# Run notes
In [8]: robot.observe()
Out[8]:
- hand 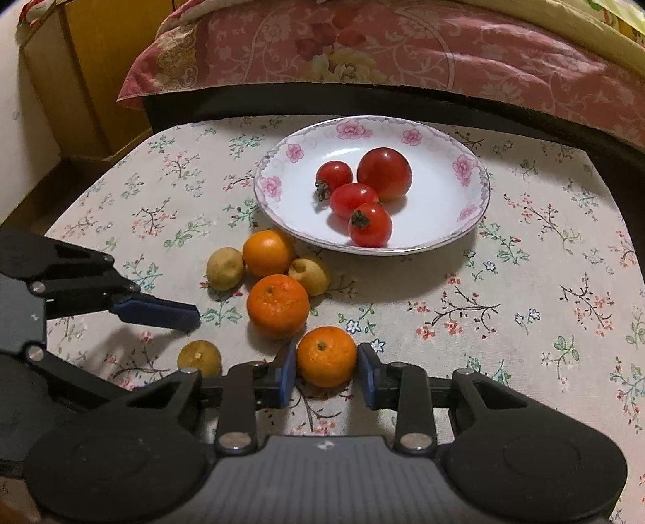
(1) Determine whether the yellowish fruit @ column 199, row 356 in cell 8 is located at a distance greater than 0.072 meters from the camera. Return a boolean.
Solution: True
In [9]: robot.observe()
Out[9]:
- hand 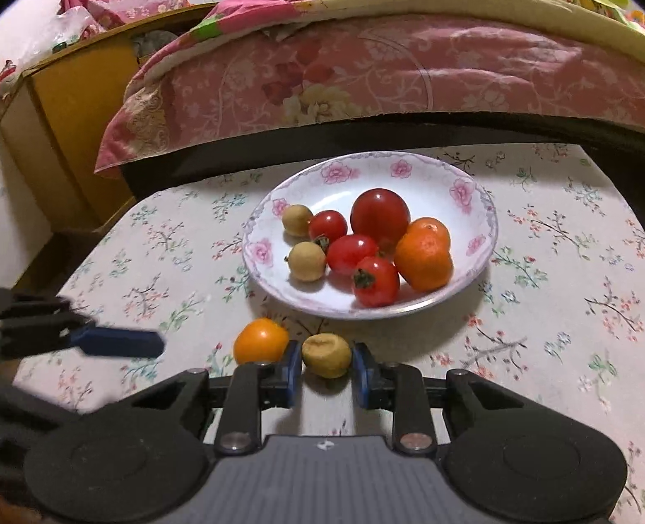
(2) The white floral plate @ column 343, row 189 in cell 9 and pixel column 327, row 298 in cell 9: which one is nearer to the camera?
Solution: Pixel column 327, row 298 in cell 9.
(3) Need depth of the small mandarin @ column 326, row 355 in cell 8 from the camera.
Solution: 0.140 meters.
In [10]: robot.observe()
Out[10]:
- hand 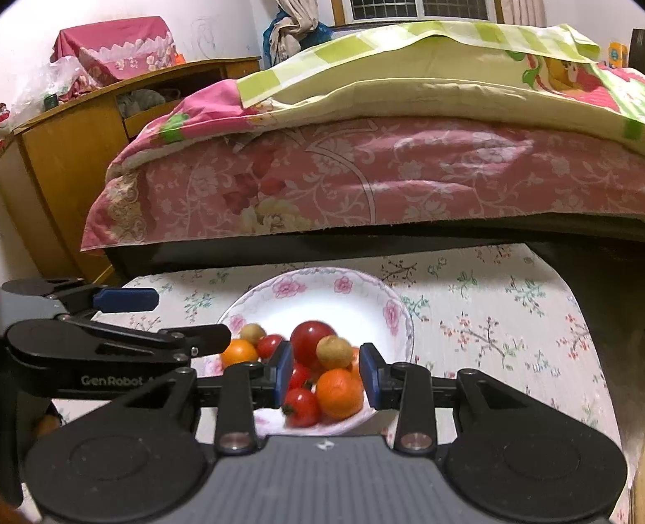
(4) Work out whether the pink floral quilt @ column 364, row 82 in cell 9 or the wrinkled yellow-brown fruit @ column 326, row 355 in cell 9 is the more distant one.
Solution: The pink floral quilt.
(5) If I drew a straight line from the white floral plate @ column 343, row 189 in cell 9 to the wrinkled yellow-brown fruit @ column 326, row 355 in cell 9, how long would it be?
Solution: 0.179 meters.
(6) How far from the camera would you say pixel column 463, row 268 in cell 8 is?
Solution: 0.201 meters.
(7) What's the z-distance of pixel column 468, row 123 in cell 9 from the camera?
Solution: 0.260 meters.
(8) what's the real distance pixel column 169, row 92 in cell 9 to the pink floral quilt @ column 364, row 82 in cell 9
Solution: 0.265 meters.
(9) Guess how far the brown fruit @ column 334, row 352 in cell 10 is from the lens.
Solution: 0.213 meters.
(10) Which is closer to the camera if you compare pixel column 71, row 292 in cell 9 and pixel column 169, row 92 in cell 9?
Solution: Pixel column 71, row 292 in cell 9.
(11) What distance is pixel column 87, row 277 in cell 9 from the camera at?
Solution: 0.295 meters.
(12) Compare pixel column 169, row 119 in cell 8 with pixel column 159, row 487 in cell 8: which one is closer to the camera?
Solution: Pixel column 159, row 487 in cell 8.
